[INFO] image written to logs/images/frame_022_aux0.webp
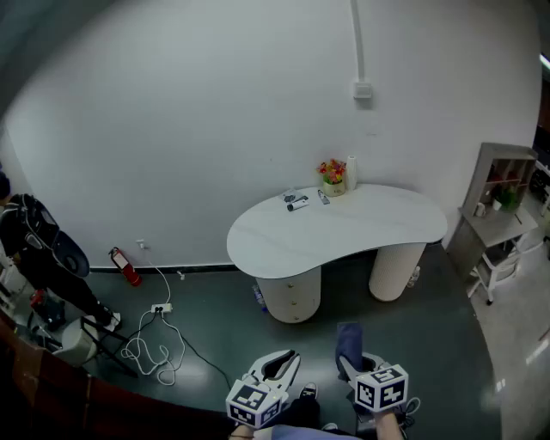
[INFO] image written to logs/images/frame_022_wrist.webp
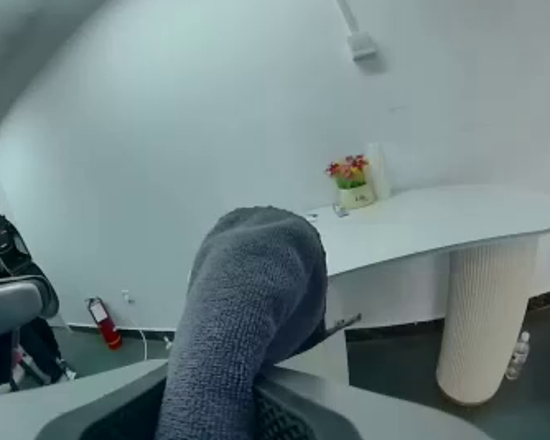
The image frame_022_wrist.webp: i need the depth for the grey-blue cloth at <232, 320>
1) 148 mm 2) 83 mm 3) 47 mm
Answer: 2) 83 mm
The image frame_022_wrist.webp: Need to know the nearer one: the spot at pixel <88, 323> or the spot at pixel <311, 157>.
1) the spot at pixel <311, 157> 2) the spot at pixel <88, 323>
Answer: 1) the spot at pixel <311, 157>
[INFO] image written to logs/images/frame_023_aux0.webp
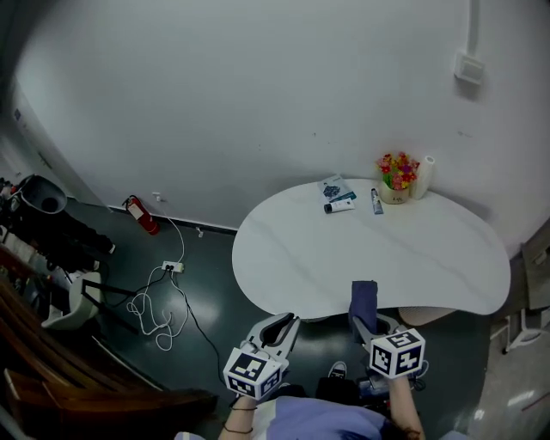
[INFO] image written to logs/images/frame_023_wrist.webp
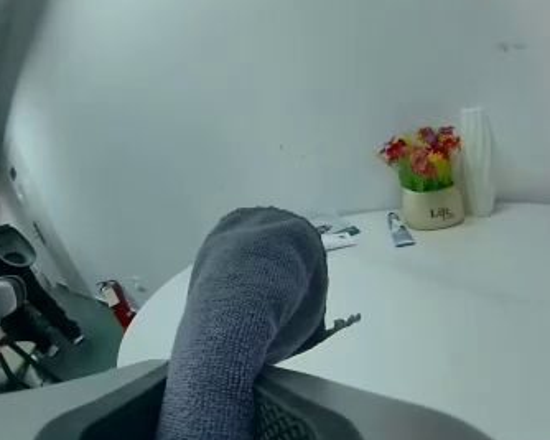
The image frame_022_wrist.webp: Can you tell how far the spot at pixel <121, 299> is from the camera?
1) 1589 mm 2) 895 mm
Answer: 1) 1589 mm
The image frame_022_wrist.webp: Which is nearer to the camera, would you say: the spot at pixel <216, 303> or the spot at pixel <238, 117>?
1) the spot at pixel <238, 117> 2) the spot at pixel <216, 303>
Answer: 2) the spot at pixel <216, 303>
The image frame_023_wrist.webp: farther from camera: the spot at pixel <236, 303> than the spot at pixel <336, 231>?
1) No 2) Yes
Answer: 1) No
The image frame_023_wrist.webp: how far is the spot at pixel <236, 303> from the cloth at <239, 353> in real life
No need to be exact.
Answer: 18 mm
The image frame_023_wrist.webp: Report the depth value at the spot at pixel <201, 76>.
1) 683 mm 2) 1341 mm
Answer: 1) 683 mm
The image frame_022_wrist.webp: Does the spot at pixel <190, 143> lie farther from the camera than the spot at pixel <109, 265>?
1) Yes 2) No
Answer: 2) No
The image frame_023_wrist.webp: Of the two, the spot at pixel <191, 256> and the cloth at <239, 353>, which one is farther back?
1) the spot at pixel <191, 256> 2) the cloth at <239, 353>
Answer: 1) the spot at pixel <191, 256>
